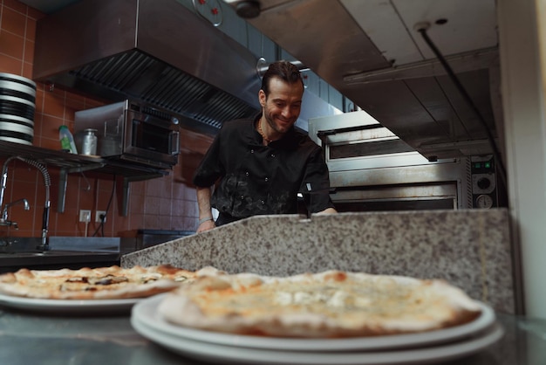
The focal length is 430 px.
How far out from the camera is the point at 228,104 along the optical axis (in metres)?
4.06

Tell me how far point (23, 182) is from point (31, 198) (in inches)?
5.0

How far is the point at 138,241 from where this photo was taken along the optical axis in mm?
3775

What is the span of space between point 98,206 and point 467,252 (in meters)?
3.45

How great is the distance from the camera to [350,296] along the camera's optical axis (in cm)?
62

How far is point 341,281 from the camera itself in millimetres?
744

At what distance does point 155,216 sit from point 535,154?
3757mm

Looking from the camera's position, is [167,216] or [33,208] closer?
[33,208]

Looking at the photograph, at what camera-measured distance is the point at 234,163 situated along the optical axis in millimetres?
2098

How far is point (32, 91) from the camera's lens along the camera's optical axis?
298 cm

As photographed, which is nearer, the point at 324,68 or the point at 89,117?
the point at 324,68

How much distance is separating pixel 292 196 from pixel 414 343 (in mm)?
1611

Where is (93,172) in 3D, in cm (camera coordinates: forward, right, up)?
(365, -152, 9)

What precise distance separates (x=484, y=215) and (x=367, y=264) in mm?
230

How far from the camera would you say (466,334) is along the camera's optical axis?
44 cm

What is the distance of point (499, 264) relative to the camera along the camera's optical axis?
0.73 meters

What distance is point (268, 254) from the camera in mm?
954

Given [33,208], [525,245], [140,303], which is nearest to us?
[140,303]

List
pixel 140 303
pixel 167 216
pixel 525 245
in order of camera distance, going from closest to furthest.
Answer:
1. pixel 140 303
2. pixel 525 245
3. pixel 167 216

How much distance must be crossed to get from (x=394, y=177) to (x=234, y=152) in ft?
4.11

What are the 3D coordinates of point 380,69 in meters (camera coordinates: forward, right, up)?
(1.40, 0.35, 0.37)

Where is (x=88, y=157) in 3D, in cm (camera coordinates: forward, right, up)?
(316, -136, 18)
